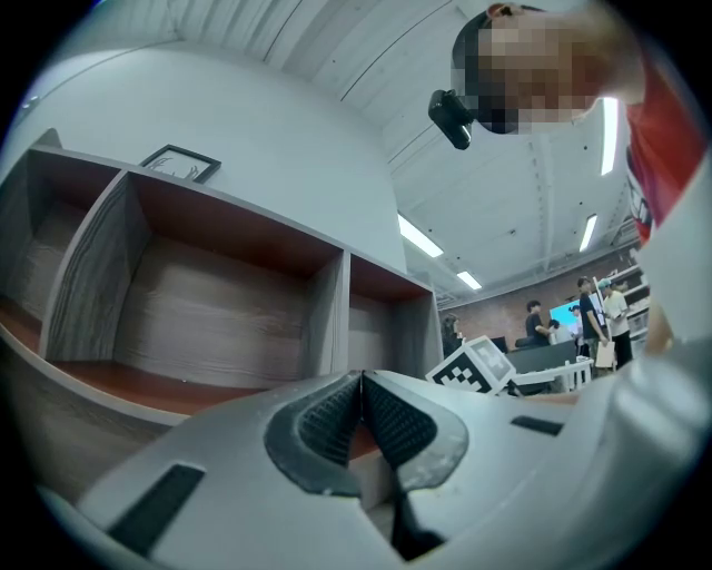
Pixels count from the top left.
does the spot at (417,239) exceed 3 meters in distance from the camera No.
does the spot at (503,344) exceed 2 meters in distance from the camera Yes.
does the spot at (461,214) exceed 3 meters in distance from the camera No.
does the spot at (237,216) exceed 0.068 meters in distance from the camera Yes.
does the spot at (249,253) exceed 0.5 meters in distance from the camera No.
